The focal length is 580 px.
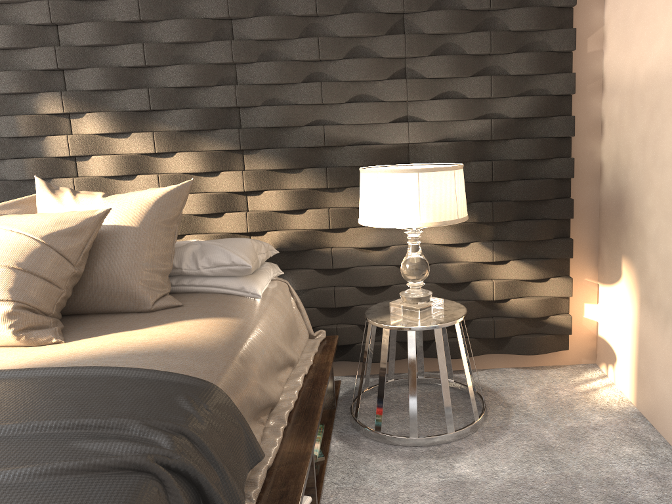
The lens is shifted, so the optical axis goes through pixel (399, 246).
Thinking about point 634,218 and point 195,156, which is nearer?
point 634,218

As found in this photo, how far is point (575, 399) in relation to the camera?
2669 millimetres

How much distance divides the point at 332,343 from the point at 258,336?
746 mm

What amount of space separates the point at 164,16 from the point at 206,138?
573mm

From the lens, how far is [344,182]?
2792 millimetres

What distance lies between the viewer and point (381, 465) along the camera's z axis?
2190 millimetres

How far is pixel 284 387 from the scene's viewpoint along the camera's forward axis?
2.25 m

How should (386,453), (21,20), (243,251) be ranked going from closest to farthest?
(386,453)
(243,251)
(21,20)

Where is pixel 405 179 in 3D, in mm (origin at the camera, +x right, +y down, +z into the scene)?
(22, -255, 2202)

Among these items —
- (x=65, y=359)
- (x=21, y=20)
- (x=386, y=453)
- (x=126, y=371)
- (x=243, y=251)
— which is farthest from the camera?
(x=21, y=20)

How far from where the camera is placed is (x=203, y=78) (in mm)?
2680

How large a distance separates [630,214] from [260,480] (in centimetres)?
187

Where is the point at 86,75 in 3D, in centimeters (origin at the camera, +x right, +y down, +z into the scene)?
(-145, -79, 267)

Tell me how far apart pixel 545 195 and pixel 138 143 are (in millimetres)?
1966

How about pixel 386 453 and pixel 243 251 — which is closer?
pixel 386 453

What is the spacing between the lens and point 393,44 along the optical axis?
2.68 meters

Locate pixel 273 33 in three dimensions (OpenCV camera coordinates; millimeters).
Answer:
(-577, -977, 2646)

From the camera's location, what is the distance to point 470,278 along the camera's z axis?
290cm

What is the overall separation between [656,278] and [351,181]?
4.68ft

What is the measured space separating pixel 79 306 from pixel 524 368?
210 centimetres

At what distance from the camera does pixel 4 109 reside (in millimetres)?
2694

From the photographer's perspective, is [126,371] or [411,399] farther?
[411,399]

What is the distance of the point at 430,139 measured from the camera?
9.10ft
